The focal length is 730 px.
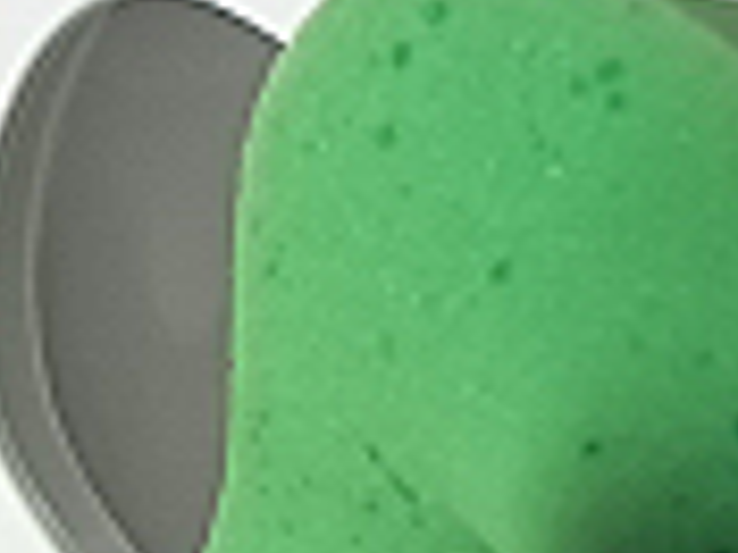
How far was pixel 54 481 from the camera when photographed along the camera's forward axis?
32.6 centimetres

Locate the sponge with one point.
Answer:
(616,330)

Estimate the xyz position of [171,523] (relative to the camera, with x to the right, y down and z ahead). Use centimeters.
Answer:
(-9.3, 11.8, 36.5)

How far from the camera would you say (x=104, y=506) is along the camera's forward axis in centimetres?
35.0

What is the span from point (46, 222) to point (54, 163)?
0.032 metres

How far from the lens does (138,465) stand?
38.3 centimetres

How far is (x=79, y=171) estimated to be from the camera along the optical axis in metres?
0.370

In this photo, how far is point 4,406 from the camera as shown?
0.324 meters

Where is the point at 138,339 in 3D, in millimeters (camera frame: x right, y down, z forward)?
(-123, 34, 414)

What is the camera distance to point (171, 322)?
0.426 metres

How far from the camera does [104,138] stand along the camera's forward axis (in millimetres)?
362

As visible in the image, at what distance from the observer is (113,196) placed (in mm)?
389
